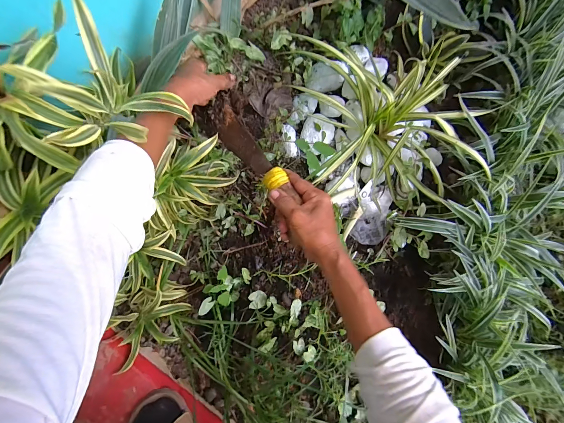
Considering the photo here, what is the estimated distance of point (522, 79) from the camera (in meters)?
0.58

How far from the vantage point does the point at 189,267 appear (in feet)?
1.86

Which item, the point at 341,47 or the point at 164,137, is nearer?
the point at 164,137

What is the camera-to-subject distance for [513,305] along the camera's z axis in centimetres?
52.2

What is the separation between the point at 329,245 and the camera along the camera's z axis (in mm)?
341

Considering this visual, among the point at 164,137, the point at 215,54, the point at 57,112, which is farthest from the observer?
the point at 215,54

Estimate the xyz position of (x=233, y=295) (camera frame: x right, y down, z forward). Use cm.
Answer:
(-9.2, 15.8, 53.7)

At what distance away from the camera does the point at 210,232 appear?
23.07 inches

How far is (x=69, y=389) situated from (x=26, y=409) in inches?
1.11

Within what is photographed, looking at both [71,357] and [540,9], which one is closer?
[71,357]

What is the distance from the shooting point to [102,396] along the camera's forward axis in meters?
0.46

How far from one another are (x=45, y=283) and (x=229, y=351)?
17.14 inches

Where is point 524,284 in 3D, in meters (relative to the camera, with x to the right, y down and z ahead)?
(0.427, 0.128, 0.499)

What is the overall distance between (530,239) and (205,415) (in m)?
0.65

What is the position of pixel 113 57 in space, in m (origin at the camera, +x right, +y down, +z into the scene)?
(-0.271, -0.249, 0.458)

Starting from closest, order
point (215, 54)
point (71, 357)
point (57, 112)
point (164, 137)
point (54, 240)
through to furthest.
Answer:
point (71, 357) → point (54, 240) → point (57, 112) → point (164, 137) → point (215, 54)

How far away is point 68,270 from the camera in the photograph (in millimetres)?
203

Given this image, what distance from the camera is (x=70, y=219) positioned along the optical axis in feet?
0.72

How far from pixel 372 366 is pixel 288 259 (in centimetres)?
32.3

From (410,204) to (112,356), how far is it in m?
0.60

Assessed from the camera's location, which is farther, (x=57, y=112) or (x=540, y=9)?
(x=540, y=9)

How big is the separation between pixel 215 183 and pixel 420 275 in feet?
1.50

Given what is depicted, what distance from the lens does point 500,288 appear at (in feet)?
1.48
